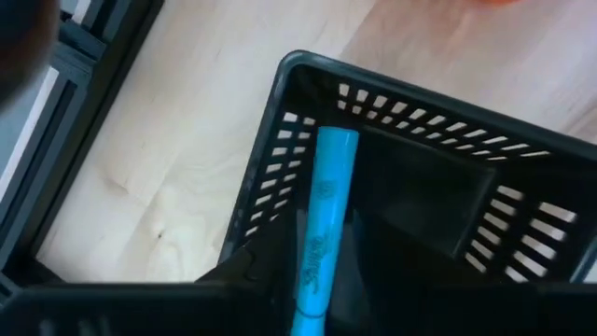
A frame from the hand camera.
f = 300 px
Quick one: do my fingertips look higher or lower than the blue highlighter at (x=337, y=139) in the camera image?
Lower.

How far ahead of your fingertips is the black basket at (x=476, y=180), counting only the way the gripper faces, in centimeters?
~3.5 cm.

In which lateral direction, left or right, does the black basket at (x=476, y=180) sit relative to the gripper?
Right.

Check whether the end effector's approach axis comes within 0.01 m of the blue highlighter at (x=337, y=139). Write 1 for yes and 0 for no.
0

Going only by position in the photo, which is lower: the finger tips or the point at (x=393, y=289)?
The point at (x=393, y=289).

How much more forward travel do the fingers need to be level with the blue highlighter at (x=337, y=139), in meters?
~0.022 m.

